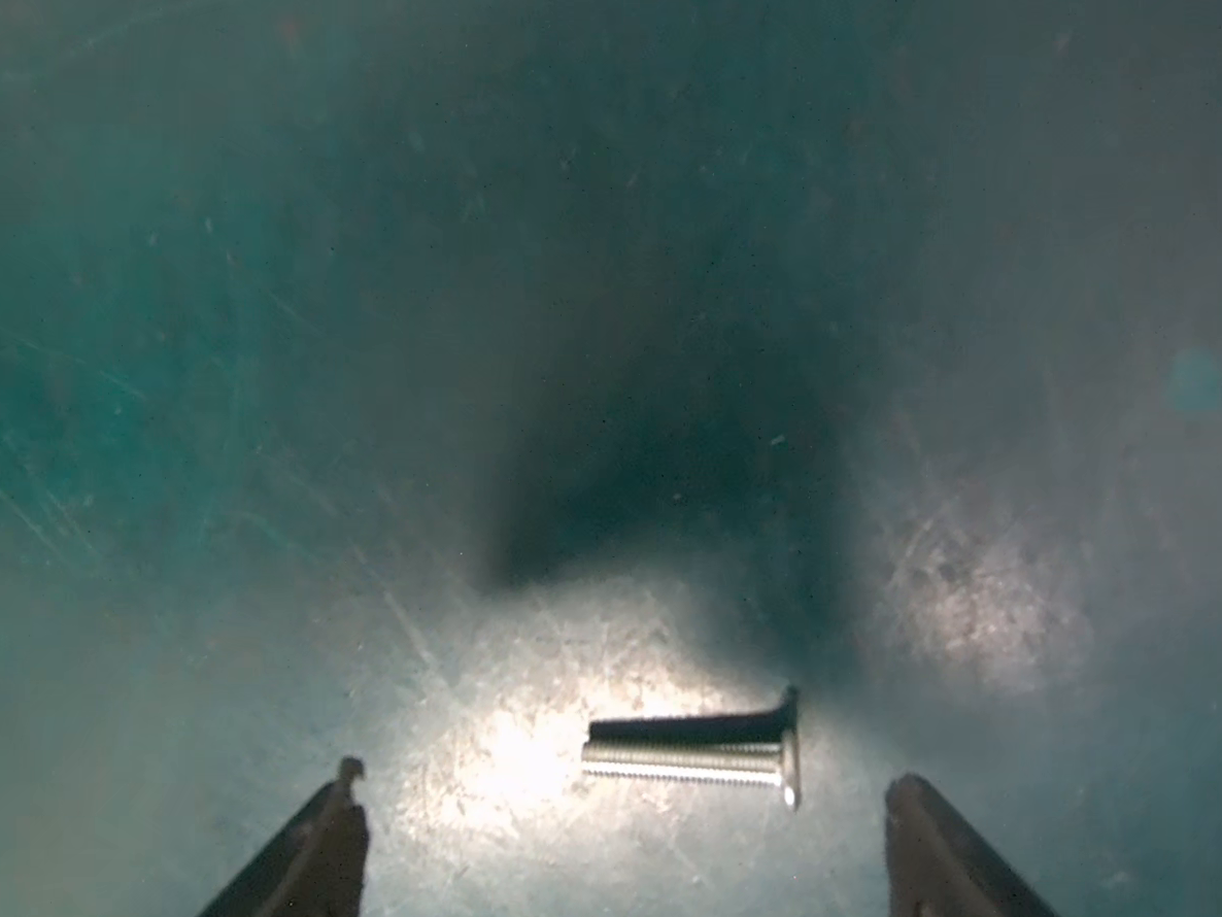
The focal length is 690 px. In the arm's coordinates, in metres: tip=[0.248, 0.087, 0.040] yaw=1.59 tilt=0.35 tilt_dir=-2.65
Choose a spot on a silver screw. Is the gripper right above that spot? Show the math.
Silver screw: pixel (687, 760)
Where the gripper would land: (638, 695)
Error right in the picture ≈ 0.009 m
Error up in the picture ≈ -0.010 m
Picture right, in the arm's axes = (cos(yaw), sin(yaw)) = (cos(1.59), sin(1.59)) = (-0.019, 1.000)
Picture up, in the arm's axes = (-sin(yaw), cos(yaw)) = (-1.000, -0.019)
Move = error right · picture right + error up · picture up = 0.009 · (-0.019, 1.000) + (-0.010) · (-1.000, -0.019) = (0.010, 0.009) m
Goal = tip + move = (0.248, 0.087) + (0.010, 0.009) = (0.258, 0.096) m
Distance to move = √(0.010² + 0.009²) = 0.013 m
Lined up (within 0.02 m)? 0.013 < 0.02, so yes
